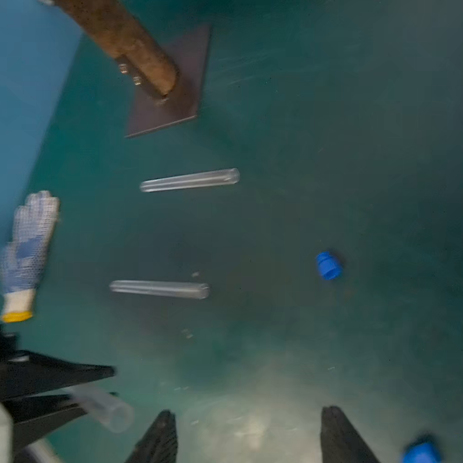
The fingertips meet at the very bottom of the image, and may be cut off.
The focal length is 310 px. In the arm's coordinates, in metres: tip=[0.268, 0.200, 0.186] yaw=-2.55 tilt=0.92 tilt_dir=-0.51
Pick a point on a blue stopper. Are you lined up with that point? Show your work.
Blue stopper: pixel (420, 459)
Where the gripper would land if lowered straight down: (357, 393)
Offset right in the image ≈ 0.036 m
Offset up in the image ≈ -0.036 m
Image right, in the arm's axes = (cos(yaw), sin(yaw)) = (cos(-2.55), sin(-2.55)) = (-0.830, -0.558)
Image up, in the arm's axes = (-sin(yaw), cos(yaw)) = (0.558, -0.830)
Move = offset right * image right + offset up * image up = 0.036 * (-0.830, -0.558) + (-0.036) * (0.558, -0.830) = (-0.050, 0.010) m
New position = tip + move = (0.268, 0.200) + (-0.050, 0.010) = (0.218, 0.210) m
Length of the move = sqrt((-0.050)^2 + 0.010^2) = 0.051 m
Lined up (within 0.02 m)? 0.051 >= 0.02, so no
